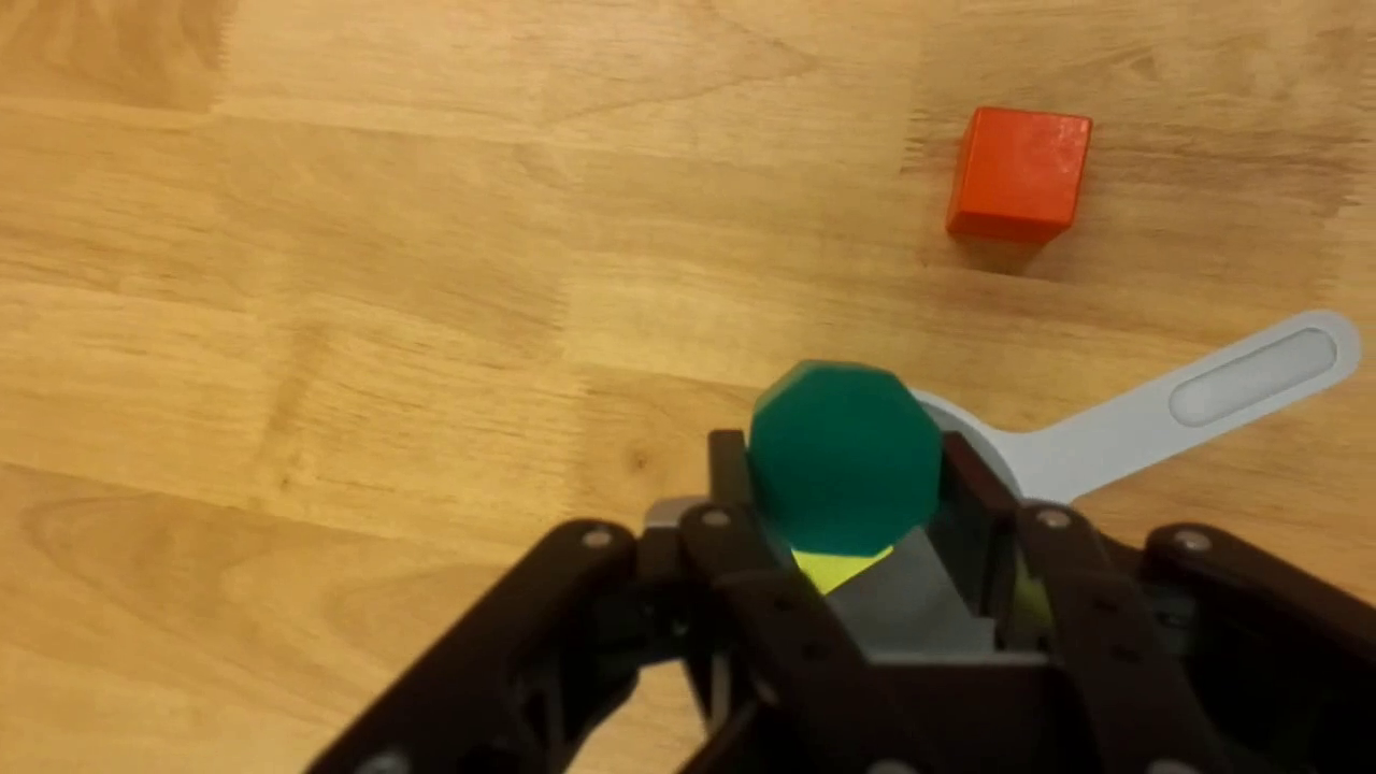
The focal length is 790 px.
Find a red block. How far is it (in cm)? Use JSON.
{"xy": [1019, 168], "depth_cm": 23.0}
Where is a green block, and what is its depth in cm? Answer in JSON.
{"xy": [843, 428], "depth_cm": 15.4}
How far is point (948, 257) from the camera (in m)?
0.262
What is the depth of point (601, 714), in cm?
11.6
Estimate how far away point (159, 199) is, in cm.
32.1
